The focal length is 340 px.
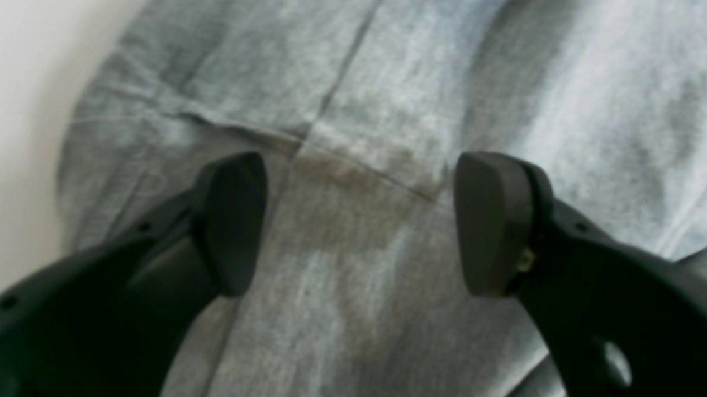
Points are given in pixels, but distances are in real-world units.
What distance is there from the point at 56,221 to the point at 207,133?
2.14 inches

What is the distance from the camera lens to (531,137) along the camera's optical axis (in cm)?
12.8

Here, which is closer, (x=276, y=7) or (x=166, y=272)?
(x=166, y=272)

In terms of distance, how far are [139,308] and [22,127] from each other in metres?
0.086

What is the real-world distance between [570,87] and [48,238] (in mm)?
194

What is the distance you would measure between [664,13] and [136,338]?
0.716 feet

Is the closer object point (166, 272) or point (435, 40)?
point (166, 272)

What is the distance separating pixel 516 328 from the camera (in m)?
0.122

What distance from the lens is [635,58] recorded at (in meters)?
0.136

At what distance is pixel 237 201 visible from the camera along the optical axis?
92 mm

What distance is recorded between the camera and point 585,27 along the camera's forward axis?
0.129m

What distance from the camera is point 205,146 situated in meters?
0.110

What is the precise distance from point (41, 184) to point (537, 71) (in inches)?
7.00

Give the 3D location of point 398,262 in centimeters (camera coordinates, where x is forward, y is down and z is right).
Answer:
(12.8, 2.4, 1.7)

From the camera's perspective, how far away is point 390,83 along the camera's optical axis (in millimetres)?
125

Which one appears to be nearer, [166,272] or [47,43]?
[166,272]

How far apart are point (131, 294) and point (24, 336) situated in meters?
0.017

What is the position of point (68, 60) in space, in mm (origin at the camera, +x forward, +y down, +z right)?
(109, -44, -90)

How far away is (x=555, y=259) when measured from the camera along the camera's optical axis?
0.072 meters

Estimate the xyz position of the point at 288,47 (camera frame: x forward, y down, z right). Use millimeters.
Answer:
(121, -54, -23)

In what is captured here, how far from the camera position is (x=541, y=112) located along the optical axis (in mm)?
128
